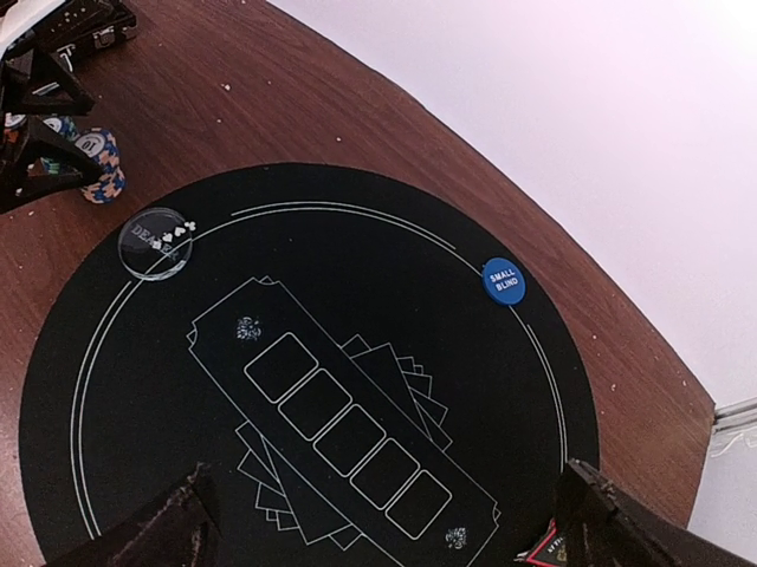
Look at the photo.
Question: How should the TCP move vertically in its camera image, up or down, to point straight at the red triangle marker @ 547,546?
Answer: down

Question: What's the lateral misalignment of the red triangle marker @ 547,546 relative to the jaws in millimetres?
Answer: right by 131

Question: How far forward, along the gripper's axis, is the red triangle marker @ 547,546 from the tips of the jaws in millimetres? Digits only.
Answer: 90

